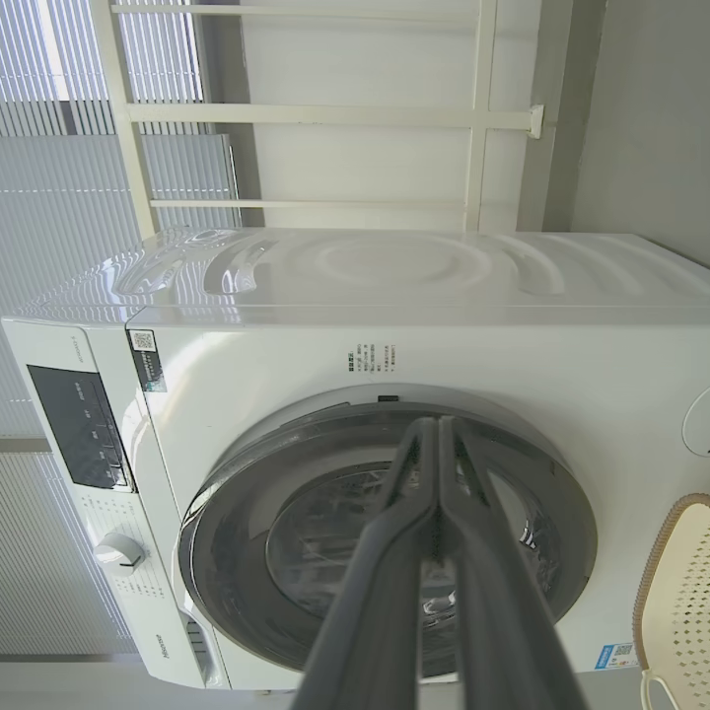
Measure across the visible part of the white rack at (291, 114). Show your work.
Real size: about 87.4 cm
Edges: (114, 118), (543, 110)
Size in pixels = sqrt((543 - 114)^2 + (118 - 110)^2) = 429 px
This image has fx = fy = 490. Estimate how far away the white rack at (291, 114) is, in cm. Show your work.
Depth = focal length * real size / size in pixels = 490 * 87.4 / 429 = 99.8 cm
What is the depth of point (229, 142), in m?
1.057
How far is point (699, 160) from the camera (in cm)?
66.7
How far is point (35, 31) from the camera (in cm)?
100.7
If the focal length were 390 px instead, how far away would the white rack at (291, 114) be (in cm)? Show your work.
Depth = focal length * real size / size in pixels = 390 * 87.4 / 429 = 79.5 cm
